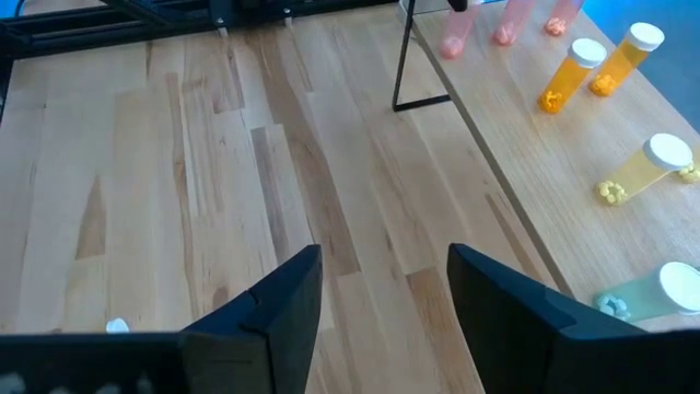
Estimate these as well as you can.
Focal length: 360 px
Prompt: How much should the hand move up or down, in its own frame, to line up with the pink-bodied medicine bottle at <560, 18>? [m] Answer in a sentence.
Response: In the end effector's frame, the vertical correction needed to align with the pink-bodied medicine bottle at <560, 18> is 0.103m up.

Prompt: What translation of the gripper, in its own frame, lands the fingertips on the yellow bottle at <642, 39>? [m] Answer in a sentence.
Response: The yellow bottle at <642, 39> is 0.223m to the right, 0.075m up and 0.219m forward.

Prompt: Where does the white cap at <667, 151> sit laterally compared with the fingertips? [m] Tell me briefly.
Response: Approximately 0.194m to the right.

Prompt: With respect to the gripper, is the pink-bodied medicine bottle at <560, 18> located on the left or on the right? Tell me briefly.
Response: Right!

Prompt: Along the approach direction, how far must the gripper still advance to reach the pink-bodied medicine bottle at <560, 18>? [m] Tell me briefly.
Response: 0.323m forward.

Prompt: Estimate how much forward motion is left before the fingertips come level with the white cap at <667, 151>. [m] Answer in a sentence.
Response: The white cap at <667, 151> is 0.131m ahead.

